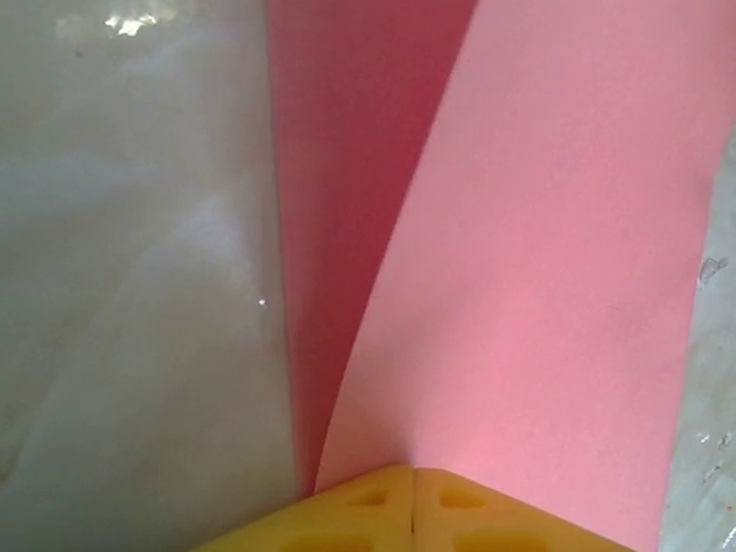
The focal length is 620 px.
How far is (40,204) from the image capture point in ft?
0.18

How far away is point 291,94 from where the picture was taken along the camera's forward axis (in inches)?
2.48

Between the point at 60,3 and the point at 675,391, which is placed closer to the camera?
the point at 60,3

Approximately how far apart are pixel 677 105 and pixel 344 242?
0.07 meters

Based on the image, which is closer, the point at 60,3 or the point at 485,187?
the point at 60,3

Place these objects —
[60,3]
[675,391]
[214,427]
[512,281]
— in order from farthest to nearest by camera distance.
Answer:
1. [675,391]
2. [512,281]
3. [214,427]
4. [60,3]

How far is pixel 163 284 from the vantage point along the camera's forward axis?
0.06m

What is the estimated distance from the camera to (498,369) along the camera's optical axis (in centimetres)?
9.7

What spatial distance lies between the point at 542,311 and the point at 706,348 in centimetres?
7.6

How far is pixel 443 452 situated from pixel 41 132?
0.07 metres

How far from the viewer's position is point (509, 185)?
0.09m

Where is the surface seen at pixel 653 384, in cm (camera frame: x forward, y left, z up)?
(13.4, -6.4, -2.4)

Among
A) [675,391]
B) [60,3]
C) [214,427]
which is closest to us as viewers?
[60,3]

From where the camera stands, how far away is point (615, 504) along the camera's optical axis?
0.14 meters

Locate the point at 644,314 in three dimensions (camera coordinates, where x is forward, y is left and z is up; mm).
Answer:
(121, -56, -8)

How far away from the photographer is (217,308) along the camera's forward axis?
66 millimetres

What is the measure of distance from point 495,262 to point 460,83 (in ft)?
0.09

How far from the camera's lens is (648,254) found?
11.5 cm

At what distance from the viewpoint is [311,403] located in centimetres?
7.7

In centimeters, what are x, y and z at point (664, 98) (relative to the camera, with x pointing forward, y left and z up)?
(10.2, -5.1, 3.0)

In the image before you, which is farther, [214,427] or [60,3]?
[214,427]

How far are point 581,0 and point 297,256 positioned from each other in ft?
0.17

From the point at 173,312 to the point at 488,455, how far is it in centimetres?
6.1
